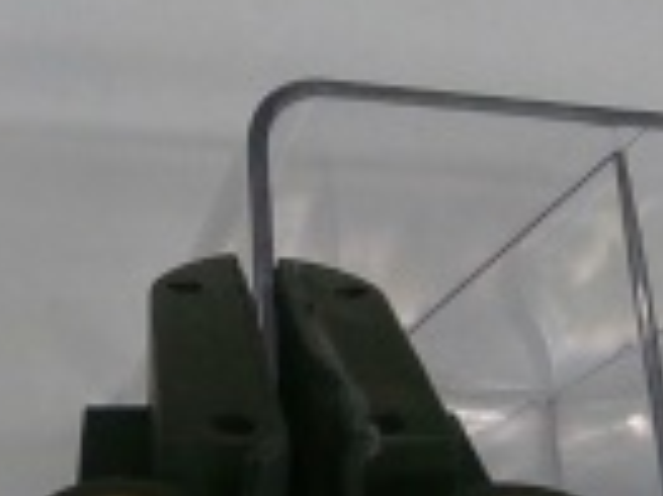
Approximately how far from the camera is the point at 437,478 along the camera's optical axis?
0.276ft

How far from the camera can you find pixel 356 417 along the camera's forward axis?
0.087 meters

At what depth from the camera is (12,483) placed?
0.622 ft

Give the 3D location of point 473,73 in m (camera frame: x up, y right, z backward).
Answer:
(0.037, 0.029, -0.248)

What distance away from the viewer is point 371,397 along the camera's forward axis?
9.0 cm

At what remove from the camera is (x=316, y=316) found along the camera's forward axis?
4.19 inches

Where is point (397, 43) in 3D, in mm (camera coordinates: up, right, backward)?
(44, 13, -245)

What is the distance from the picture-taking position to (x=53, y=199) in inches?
8.29

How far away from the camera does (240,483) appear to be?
0.083 m

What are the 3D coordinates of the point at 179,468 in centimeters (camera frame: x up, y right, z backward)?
(-1.7, -1.2, -8.2)

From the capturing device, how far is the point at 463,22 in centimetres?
25.2

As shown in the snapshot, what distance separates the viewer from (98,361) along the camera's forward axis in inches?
7.95
